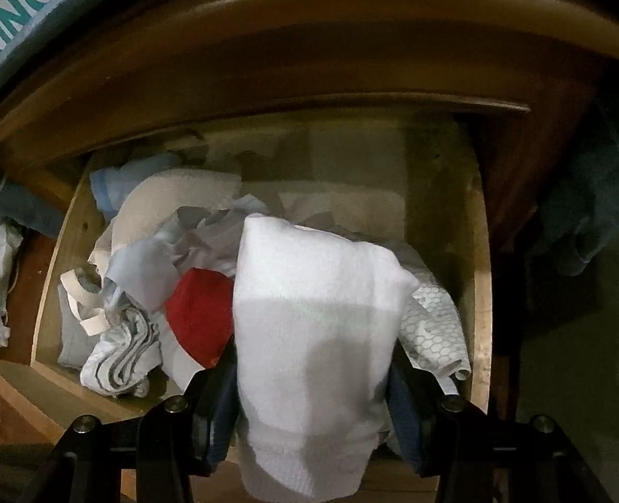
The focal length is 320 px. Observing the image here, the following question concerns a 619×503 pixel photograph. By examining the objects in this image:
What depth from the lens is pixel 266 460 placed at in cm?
9.2

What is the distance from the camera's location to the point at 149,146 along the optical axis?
1.069 feet

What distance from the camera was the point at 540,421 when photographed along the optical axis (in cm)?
6.1

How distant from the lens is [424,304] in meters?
0.170

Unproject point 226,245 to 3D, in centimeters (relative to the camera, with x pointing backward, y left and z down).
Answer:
(-19.0, 5.0, -0.4)

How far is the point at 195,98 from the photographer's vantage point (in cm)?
13.2

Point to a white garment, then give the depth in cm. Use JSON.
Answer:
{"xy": [314, 322], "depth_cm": 9.6}

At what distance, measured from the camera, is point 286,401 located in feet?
0.307

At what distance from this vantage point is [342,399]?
9.6 centimetres

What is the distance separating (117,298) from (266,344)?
135 mm

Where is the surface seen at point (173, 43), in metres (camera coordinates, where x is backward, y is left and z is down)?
(-0.073, 0.039, -0.060)

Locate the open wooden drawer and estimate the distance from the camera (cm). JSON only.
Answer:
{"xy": [481, 270], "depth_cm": 15.4}

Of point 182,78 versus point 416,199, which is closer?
point 182,78

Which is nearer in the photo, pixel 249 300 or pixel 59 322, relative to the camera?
pixel 249 300

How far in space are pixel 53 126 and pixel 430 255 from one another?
28.3cm

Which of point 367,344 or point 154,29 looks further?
point 367,344

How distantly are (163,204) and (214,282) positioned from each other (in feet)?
0.267

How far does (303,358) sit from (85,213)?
0.299 m

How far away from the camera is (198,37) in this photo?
0.233 ft
